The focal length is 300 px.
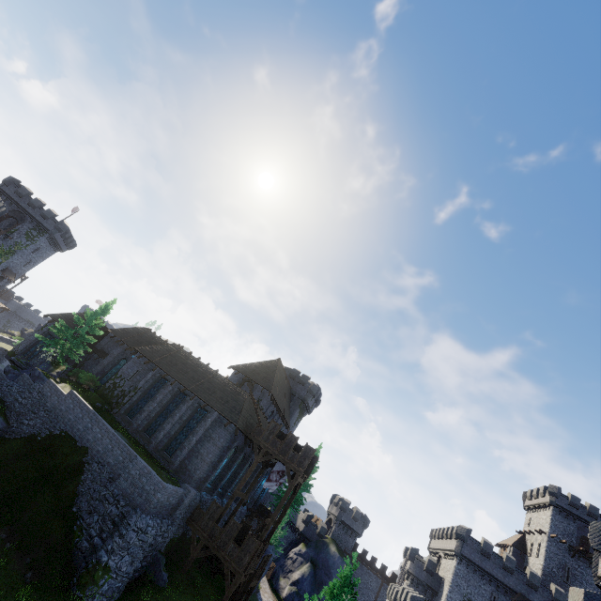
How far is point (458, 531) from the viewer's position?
46406 millimetres

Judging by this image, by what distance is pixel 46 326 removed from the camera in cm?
3819

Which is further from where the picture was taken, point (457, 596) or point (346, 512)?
point (346, 512)

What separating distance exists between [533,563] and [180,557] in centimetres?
5848

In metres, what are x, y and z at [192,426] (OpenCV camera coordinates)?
(-10.06, 11.81, 28.11)

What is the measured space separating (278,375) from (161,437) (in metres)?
18.5

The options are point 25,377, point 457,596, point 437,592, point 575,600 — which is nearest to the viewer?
point 575,600

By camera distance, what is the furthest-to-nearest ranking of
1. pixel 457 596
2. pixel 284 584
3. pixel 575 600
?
pixel 284 584 → pixel 457 596 → pixel 575 600

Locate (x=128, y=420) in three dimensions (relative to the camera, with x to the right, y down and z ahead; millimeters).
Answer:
(-16585, 11524, 28922)

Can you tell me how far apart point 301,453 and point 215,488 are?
952 cm

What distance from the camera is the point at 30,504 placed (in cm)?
1958

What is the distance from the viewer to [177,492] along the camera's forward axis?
22391mm

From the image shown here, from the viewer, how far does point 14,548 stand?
17.1m

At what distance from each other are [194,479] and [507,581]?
48.4 meters

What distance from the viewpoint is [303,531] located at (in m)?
57.4

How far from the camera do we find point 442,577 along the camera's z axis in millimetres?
46844

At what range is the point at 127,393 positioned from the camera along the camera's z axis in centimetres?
3106

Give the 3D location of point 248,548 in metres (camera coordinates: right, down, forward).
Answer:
(-4.07, 19.40, 23.47)

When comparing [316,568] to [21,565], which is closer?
[21,565]

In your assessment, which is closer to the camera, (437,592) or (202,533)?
(202,533)

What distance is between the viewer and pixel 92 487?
2141 cm

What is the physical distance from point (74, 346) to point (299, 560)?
51.4m

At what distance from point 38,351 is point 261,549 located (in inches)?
1329
